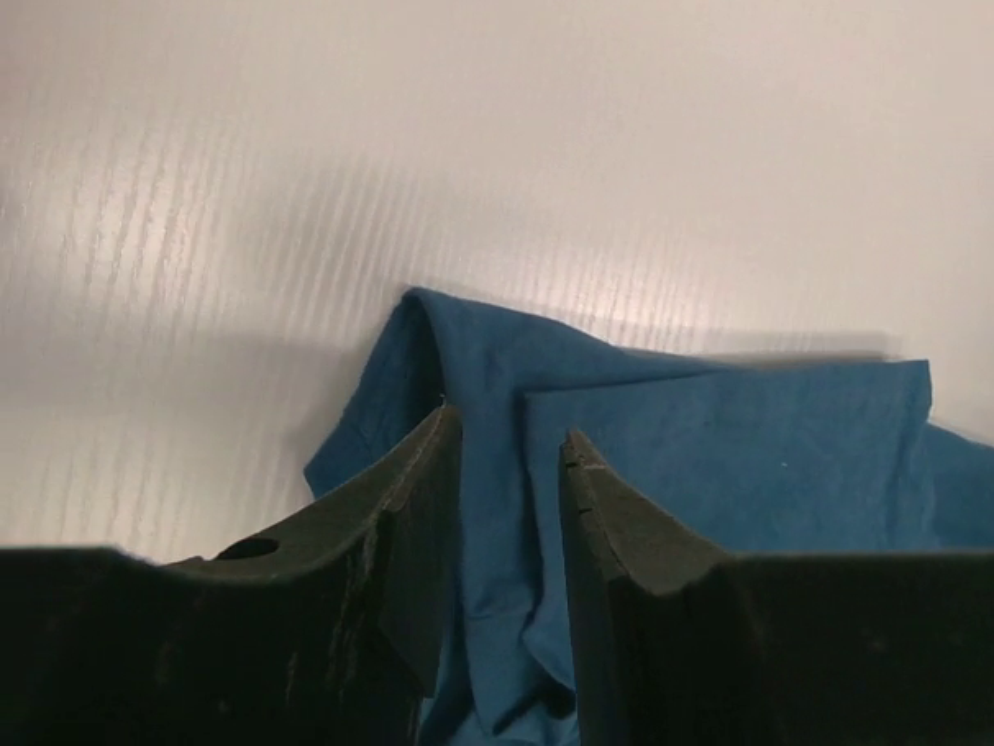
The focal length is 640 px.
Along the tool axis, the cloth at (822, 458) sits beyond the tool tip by 48 mm.
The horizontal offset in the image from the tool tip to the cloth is 120 mm right.
